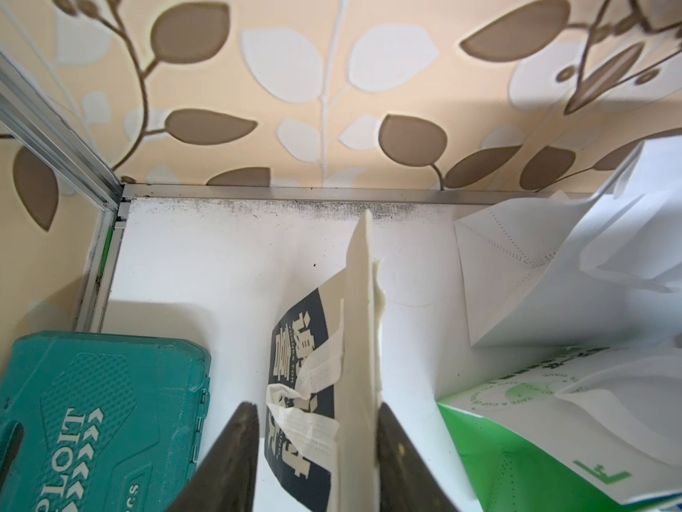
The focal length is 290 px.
Report the depth difference of point (571,124) with respect to point (482,394). Roughly is fine. It's 6 centimetres farther away.
What's the straight distance from point (568,37) over to point (212,343)? Roughly is fine. Best guess: 46 centimetres.
Let me know the depth of point (621,104). Roughly is fine. Looks like 35 centimetres.
Which is closest to the camera between point (164,73) and point (212,343)? Pretty sure it's point (164,73).
How far away does point (415,381) sit from the point where this was shot? Roughly is fine. Roughly 35 centimetres.
From where this photo was taken, how far away is point (568,37)? Roughly is fine. I'd estimate 28 centimetres.
how far apart point (571,124) and point (415,381)
Roughly is fine. 35 centimetres
